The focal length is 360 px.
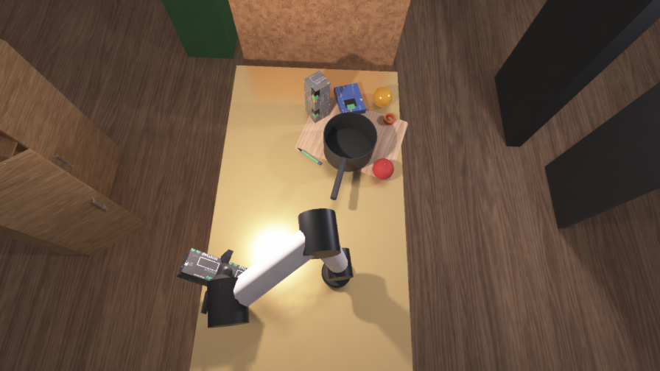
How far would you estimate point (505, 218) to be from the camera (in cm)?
225.0

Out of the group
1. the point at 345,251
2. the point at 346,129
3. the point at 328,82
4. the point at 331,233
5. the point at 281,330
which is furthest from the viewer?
the point at 346,129

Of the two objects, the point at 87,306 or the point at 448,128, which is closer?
the point at 87,306

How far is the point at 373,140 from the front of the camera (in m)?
1.414

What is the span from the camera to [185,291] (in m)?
2.035

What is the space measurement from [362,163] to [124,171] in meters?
1.692

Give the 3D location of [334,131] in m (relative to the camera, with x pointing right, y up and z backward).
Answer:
(0.019, 0.218, -1.471)

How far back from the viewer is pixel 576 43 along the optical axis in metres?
1.783

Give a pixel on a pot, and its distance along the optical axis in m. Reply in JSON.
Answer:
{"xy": [348, 143], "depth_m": 1.455}

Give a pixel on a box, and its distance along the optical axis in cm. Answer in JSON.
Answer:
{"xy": [349, 99], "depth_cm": 150.3}

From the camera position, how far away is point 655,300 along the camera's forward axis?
2.088 metres

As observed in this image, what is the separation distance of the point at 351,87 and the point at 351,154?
0.984 feet

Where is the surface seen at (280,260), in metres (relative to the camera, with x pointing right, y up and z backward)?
(-0.096, -0.146, -0.704)

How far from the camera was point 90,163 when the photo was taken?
6.697ft

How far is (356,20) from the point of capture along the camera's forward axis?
1.547m

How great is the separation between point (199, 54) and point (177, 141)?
0.695 meters

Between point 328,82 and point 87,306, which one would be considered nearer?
point 328,82

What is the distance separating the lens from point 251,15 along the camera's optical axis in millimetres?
1534

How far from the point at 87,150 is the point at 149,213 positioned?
0.475 meters
